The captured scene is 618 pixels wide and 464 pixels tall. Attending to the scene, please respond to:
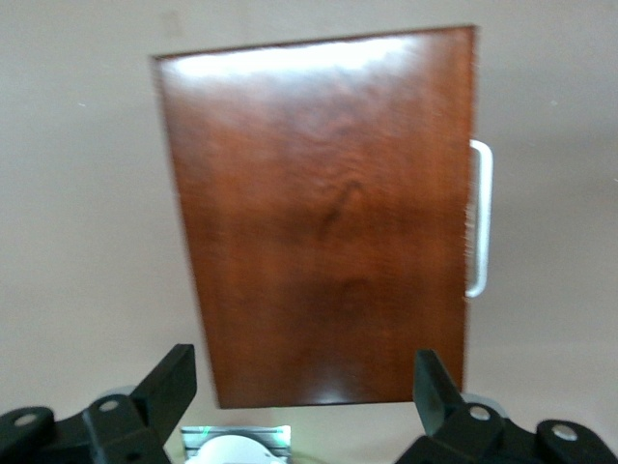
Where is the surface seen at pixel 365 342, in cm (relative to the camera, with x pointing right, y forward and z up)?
(5.2, 36.6, -10.4)

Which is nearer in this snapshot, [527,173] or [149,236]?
[527,173]

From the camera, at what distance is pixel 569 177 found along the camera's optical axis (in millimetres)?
511

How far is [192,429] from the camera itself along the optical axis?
665mm

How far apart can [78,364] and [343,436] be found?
473 millimetres

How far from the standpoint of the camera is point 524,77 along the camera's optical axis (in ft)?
1.570

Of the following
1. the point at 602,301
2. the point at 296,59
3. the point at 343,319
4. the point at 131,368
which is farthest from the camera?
the point at 131,368

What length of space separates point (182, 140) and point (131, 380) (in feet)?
1.649

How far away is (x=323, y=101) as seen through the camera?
11.88 inches

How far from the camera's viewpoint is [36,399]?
2.160 feet

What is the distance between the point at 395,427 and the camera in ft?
2.112

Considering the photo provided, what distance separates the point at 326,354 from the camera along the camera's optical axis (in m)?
0.372

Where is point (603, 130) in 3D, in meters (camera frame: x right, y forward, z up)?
(0.386, 0.492, 0.140)

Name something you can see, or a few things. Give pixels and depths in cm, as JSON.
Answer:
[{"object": "box", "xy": [323, 221], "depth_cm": 33.0}, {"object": "arm bases", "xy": [238, 450], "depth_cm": 60.9}, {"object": "handle", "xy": [480, 217], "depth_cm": 53.2}]

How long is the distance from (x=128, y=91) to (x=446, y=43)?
419mm

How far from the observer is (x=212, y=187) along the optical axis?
325 mm

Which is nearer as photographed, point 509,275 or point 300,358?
point 300,358

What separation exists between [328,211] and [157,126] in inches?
12.81
